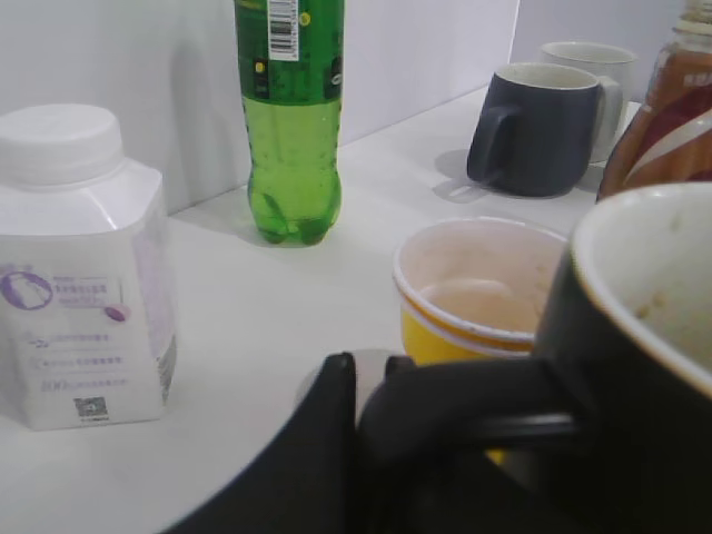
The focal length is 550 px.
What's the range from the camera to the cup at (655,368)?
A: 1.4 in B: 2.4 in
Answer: B
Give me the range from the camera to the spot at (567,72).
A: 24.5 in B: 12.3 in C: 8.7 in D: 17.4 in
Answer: D
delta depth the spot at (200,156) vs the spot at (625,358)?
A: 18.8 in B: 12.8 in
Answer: B
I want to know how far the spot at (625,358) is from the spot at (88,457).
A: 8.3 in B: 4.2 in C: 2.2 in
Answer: A
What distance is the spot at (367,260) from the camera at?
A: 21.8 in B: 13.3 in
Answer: B
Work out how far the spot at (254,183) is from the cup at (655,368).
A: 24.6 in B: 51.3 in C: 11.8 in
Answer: C
